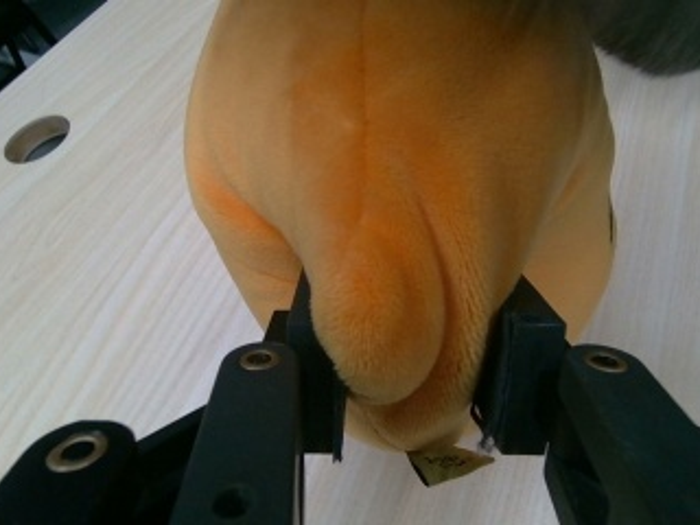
Of the spot at pixel (125,386) and the spot at pixel (491,119), the camera is closer to the spot at pixel (491,119).
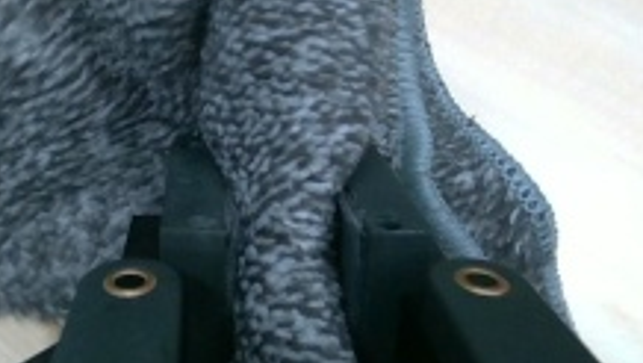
Of the spot at pixel (423,149) and the spot at pixel (491,278), the camera is closer to the spot at pixel (491,278).
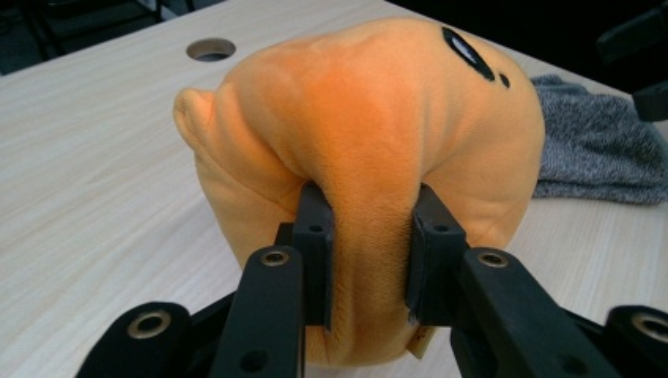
Of the spot at pixel (569,114) and the spot at pixel (219,29), the camera is closer to the spot at pixel (569,114).
